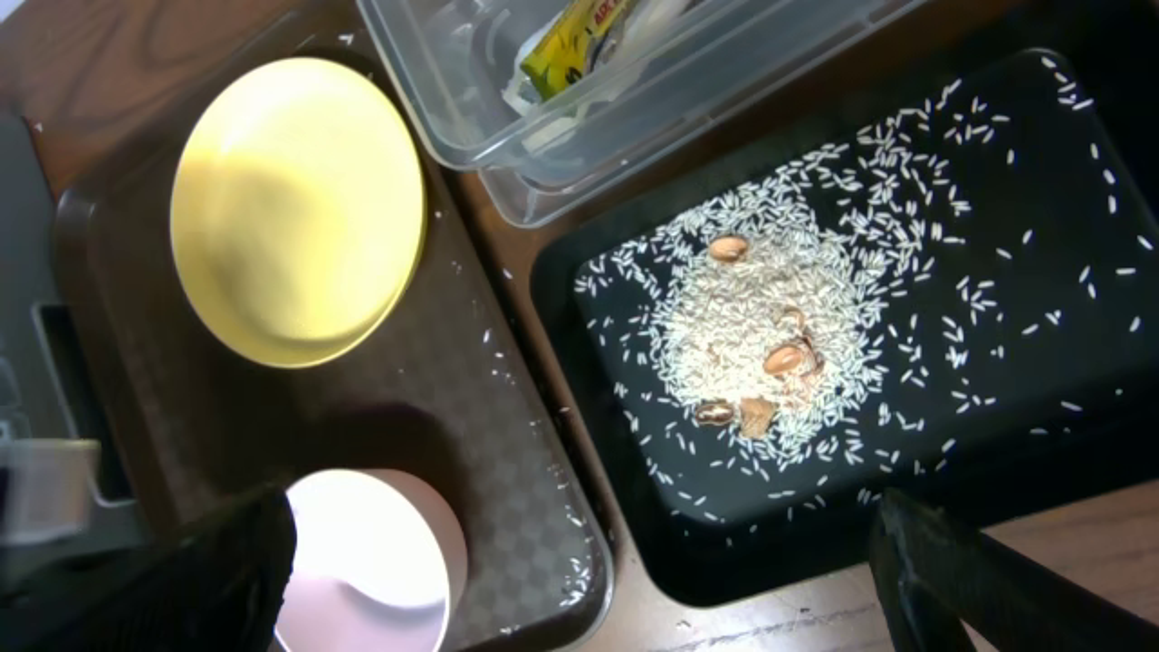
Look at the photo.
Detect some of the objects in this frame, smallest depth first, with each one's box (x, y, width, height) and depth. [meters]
black tray: [532, 0, 627, 607]; 0.256 m
yellow packet: [522, 0, 115, 101]; 0.275 m
brown nut: [762, 344, 46, 33]; 0.286 m
brown nut: [741, 398, 36, 42]; 0.291 m
brown nut: [708, 235, 40, 29]; 0.295 m
brown nut: [694, 400, 41, 27]; 0.298 m
clear plastic container: [359, 0, 568, 226]; 0.338 m
brown tray: [54, 2, 558, 648]; 0.343 m
yellow bowl: [170, 58, 256, 310]; 0.370 m

